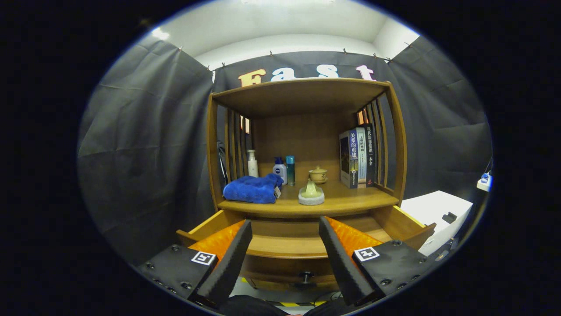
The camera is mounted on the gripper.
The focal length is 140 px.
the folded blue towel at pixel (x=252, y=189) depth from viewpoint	40.0 centimetres
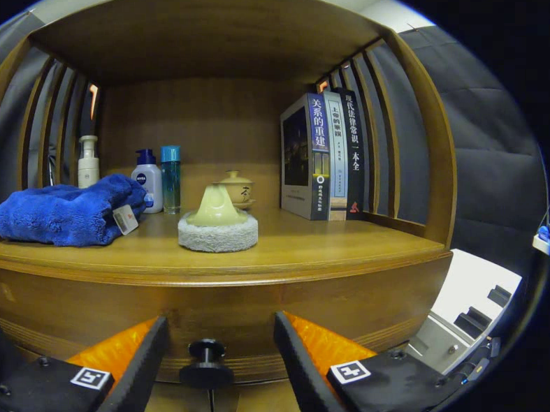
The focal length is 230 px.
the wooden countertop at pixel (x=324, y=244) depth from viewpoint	22.0 centimetres
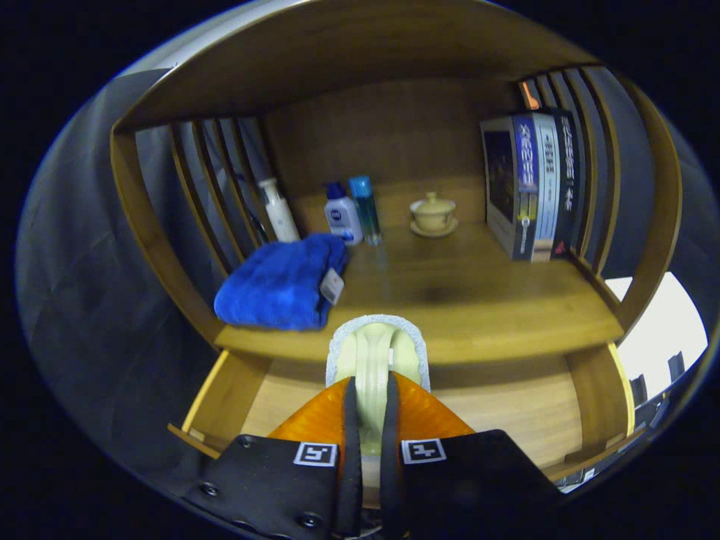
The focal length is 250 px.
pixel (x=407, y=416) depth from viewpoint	8.6 centimetres
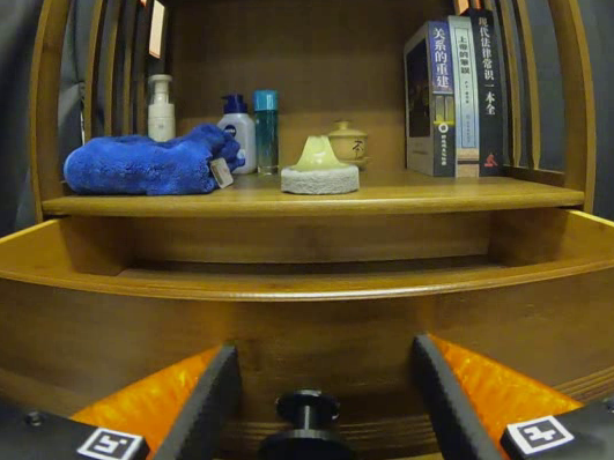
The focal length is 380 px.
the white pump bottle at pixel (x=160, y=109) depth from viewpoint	53.4 centimetres
